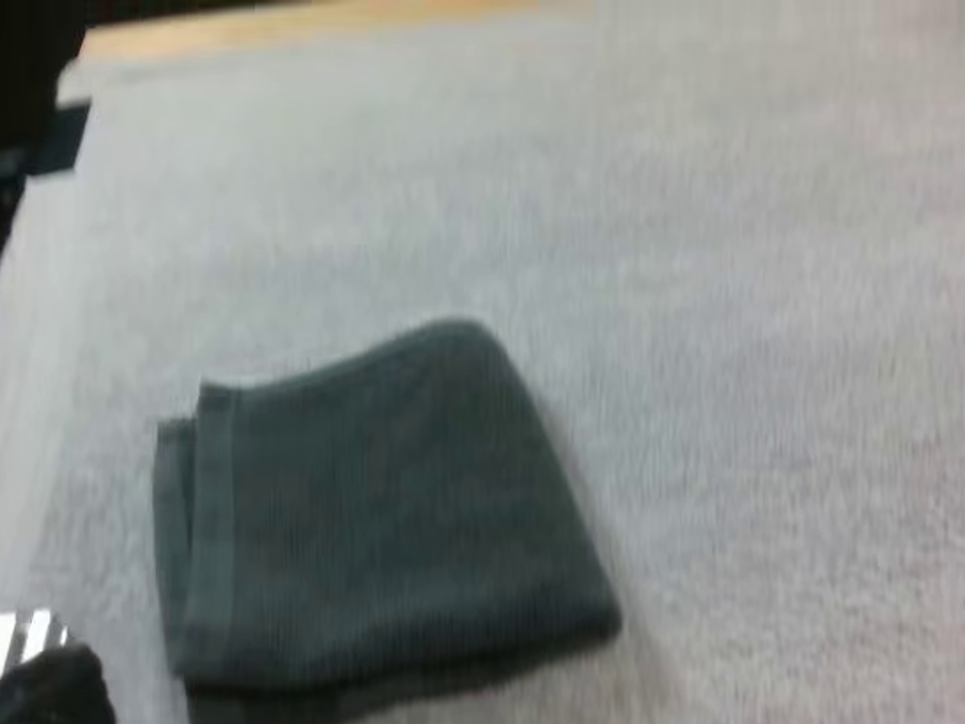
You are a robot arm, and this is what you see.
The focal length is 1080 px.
will need to grip the folded dark grey-green towel seen at 378,533, how wide is it
Answer:
About 14.0cm across.
Please tell me the depth of the folded dark grey-green towel seen at 378,533 as seen from the camera.
Answer:
The folded dark grey-green towel seen at 378,533 sits about 34.6cm away.
